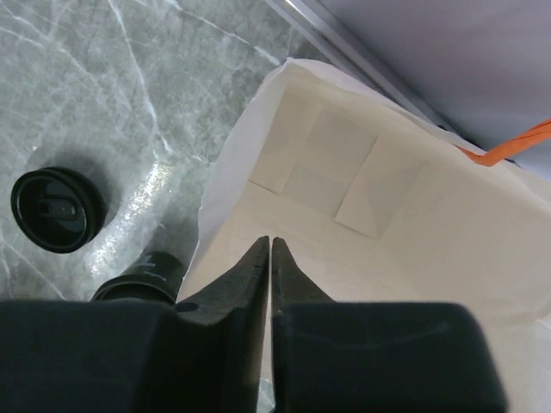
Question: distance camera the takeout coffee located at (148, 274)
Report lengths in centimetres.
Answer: Looks like 32.6 centimetres.

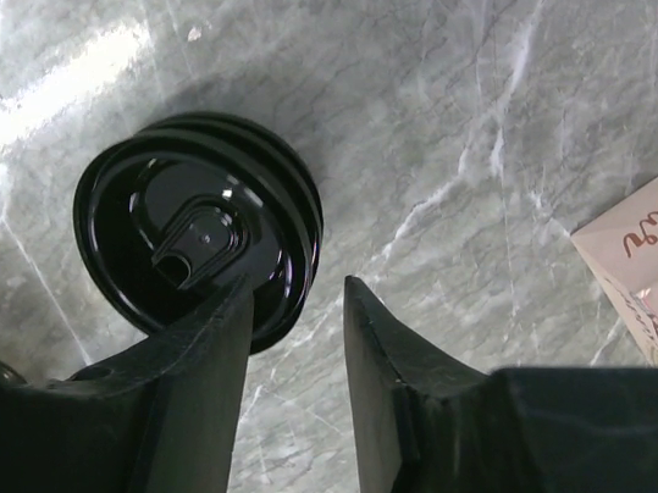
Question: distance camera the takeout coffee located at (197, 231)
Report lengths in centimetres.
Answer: Looks like 18.1 centimetres.

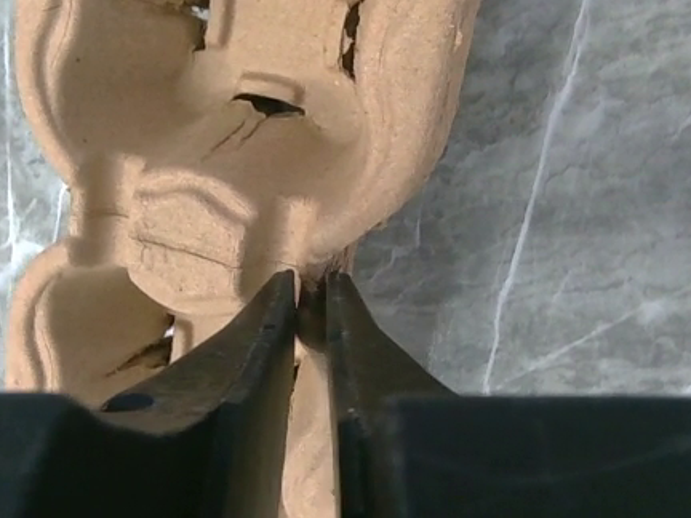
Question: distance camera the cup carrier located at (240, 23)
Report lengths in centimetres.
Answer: Looks like 17.1 centimetres.

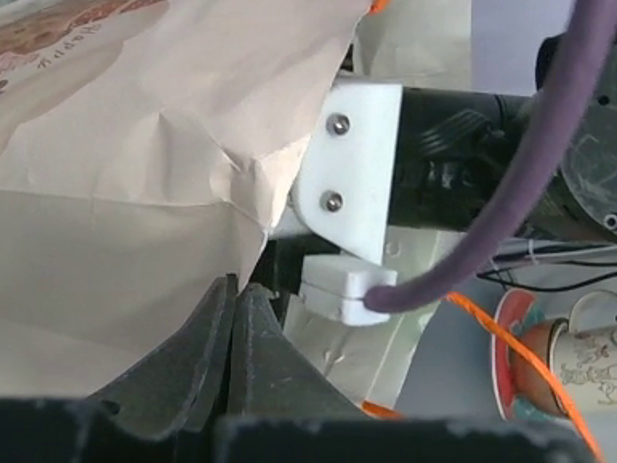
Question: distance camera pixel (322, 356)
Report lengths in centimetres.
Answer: Looks like 24.5 centimetres.

